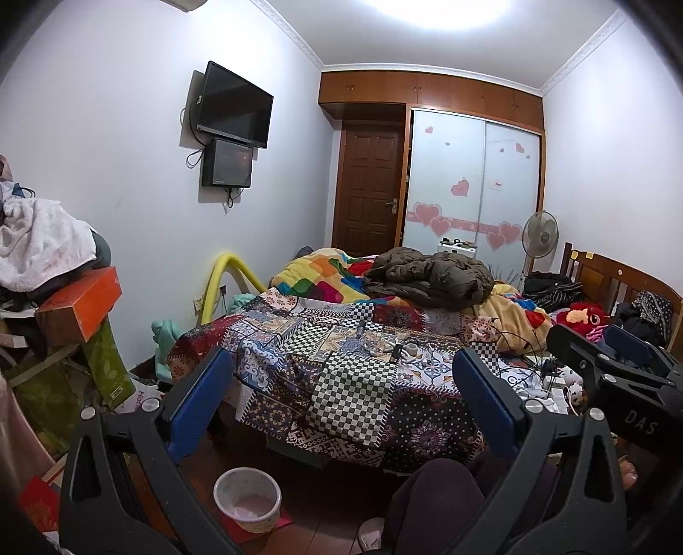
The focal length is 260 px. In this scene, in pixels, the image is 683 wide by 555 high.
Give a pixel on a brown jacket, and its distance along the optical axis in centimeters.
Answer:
(431, 273), 101.3 centimeters

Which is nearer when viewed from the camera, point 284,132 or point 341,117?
point 284,132

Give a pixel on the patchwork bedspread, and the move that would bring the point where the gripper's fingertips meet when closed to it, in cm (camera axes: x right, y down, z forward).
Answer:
[350, 384], offset (2.3, 25.3, 51.7)

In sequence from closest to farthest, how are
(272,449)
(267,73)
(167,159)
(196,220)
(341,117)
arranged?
(272,449) → (167,159) → (196,220) → (267,73) → (341,117)

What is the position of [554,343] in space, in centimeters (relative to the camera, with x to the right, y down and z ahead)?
(12.9, 4.2, 11.6)

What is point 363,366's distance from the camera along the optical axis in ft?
2.29

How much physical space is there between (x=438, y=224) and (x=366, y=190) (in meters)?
1.15

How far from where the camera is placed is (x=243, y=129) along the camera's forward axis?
1427mm

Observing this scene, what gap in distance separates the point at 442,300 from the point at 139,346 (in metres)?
1.47

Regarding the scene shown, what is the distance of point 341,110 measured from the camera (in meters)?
2.74

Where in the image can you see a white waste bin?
(248, 500)

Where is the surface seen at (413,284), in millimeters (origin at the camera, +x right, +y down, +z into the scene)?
(298, 40, 1057)

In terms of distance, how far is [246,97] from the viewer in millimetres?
1339

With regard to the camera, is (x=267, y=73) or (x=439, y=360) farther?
(x=267, y=73)

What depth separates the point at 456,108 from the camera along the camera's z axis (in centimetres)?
215.1

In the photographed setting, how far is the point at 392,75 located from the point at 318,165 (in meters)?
1.40

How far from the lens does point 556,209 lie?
6.217ft

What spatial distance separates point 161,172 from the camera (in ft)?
3.35

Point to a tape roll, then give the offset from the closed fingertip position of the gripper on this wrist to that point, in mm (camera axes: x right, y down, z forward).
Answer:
(412, 349), offset (216, 191, 627)

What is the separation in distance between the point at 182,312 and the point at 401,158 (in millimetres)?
2917

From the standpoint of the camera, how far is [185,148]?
111.7 cm
